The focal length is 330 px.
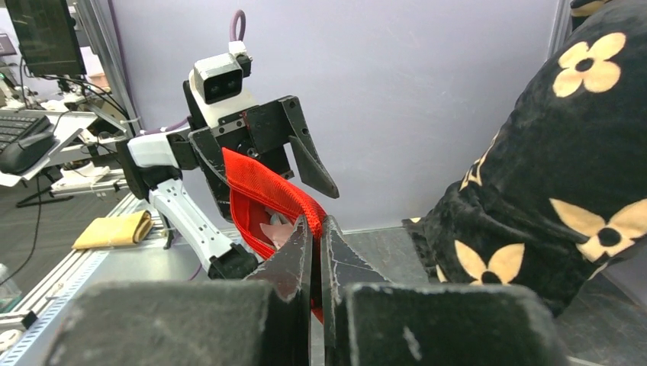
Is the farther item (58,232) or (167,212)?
(58,232)

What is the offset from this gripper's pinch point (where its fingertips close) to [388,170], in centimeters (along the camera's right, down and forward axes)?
(18.2, -5.4, 74.2)

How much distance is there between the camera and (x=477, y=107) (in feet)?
2.67

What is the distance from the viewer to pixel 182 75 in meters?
0.76

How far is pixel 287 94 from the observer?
0.79m

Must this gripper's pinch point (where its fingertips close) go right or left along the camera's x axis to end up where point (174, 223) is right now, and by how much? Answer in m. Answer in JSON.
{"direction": "left", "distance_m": 0.281}

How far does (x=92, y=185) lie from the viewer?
127.6 cm

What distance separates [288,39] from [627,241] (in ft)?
2.30

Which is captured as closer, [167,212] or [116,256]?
[167,212]

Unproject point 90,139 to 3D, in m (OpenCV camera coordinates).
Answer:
(-0.582, -0.111, 0.823)

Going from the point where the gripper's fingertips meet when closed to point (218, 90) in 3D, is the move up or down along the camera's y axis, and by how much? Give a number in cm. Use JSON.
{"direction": "up", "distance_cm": 11.0}

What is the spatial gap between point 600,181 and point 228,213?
51.8 cm

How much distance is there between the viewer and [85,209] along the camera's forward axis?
2.93m

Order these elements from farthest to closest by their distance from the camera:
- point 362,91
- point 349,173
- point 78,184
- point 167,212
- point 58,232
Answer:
point 58,232 → point 78,184 → point 349,173 → point 362,91 → point 167,212

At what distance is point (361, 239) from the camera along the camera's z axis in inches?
33.80

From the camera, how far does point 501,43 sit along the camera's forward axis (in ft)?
2.45

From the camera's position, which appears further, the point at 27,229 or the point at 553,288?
the point at 27,229

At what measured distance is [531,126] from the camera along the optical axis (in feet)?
1.80

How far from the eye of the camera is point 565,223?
509 millimetres

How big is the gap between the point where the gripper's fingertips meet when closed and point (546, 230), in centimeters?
51.6

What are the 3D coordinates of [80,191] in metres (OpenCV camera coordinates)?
(-0.946, 0.027, 1.282)

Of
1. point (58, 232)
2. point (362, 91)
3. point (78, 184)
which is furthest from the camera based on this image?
point (58, 232)

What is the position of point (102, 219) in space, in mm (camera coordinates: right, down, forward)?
(-680, 111, 1015)

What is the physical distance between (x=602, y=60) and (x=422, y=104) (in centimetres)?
37.8

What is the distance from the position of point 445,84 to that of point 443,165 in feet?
0.70

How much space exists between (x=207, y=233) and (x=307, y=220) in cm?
53.8

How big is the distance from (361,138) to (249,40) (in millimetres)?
351
